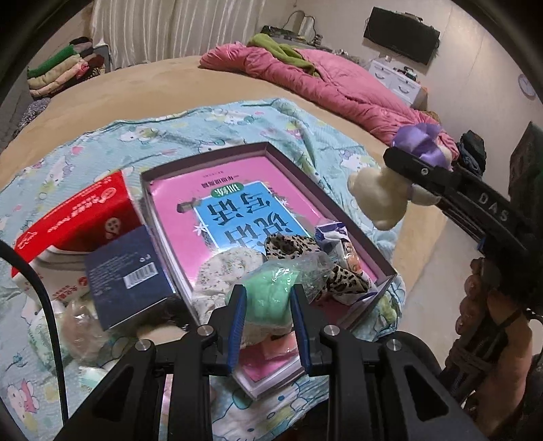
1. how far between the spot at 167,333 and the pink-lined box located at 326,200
approx 26.0 cm
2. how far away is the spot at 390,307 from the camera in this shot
I'd estimate 23.3 cm.
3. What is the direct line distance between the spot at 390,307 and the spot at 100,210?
~34.6 cm
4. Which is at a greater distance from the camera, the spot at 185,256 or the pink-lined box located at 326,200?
The farther one is the pink-lined box located at 326,200.
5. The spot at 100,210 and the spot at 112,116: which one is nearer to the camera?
The spot at 100,210 is the nearer one.
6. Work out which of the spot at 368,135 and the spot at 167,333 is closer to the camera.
The spot at 167,333 is in front.
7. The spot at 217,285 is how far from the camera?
Its depth is about 18.7 cm.
